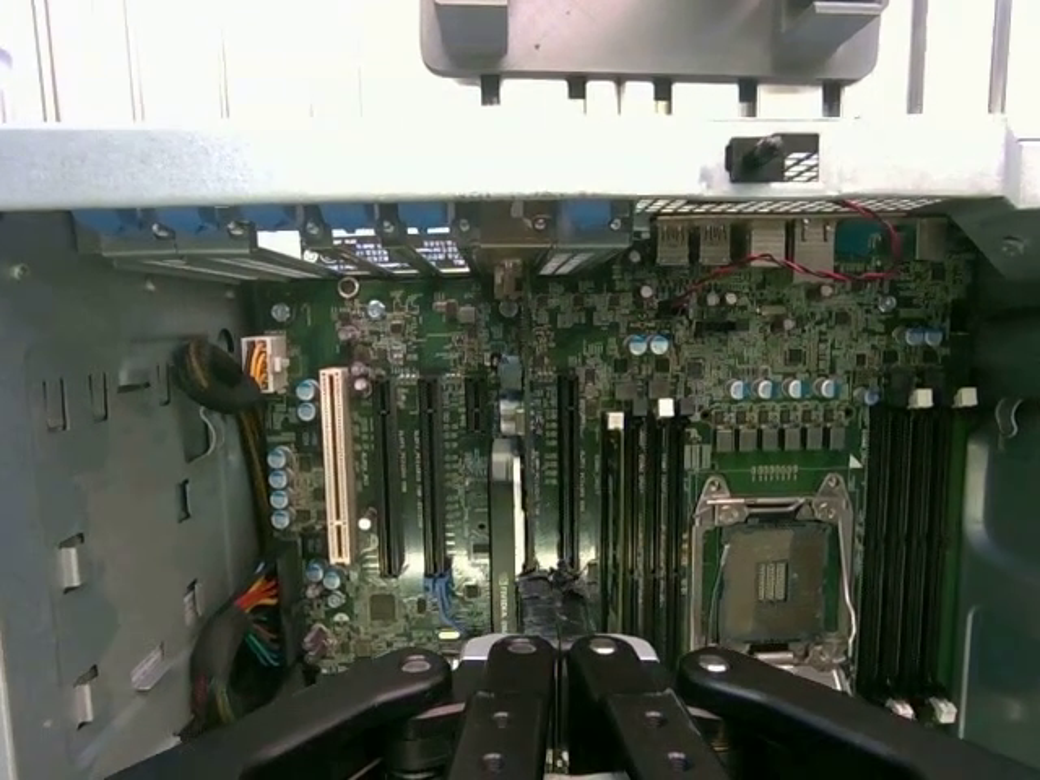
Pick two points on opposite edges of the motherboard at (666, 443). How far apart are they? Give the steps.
True span ≈ 30.2 cm
Opposite edges: (270, 448), (936, 441)
Span in the image = √((936 − 270)² + (448 − 441)²) = 666 px
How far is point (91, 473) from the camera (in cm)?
17.9
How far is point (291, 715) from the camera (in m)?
0.085
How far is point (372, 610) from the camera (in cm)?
29.6
